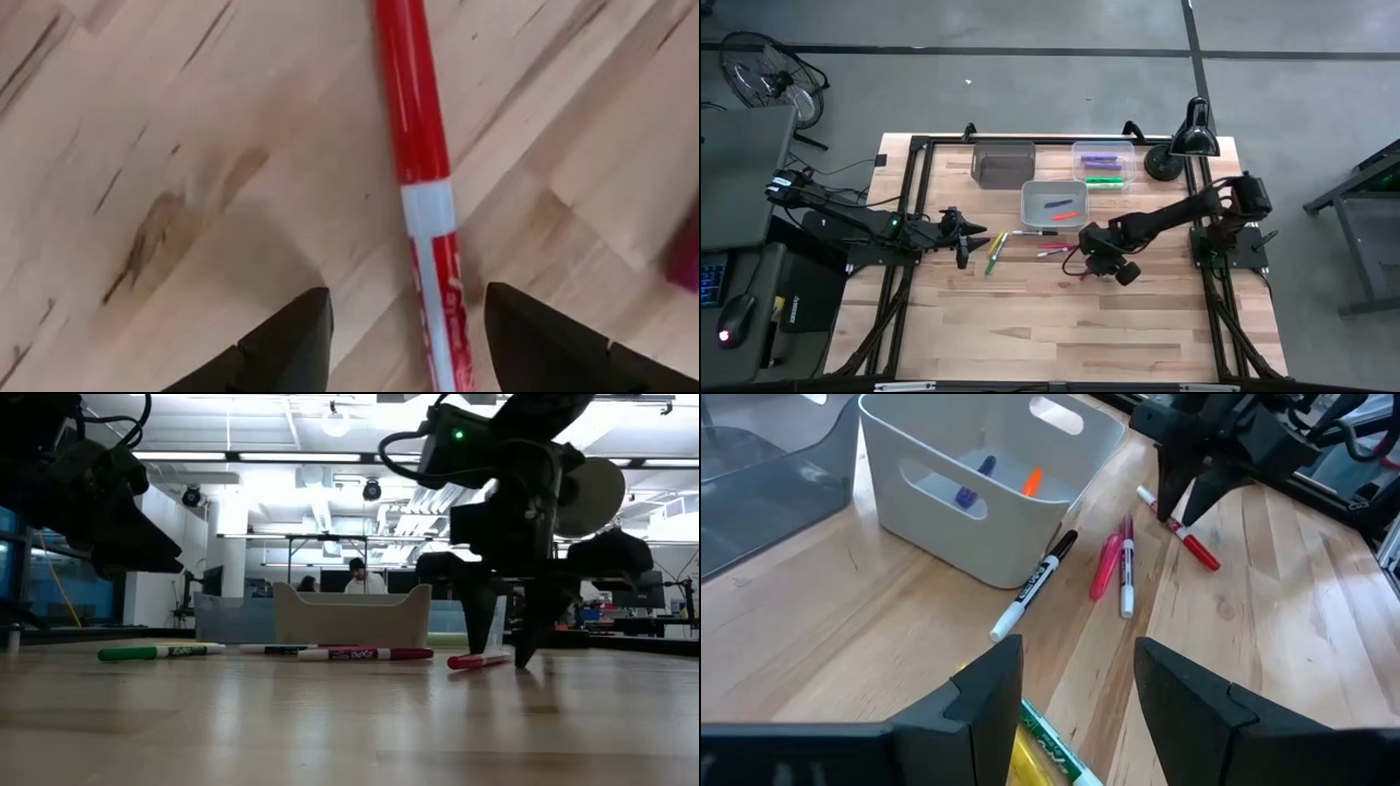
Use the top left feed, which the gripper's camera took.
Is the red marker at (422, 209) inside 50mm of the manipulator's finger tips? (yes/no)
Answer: Yes
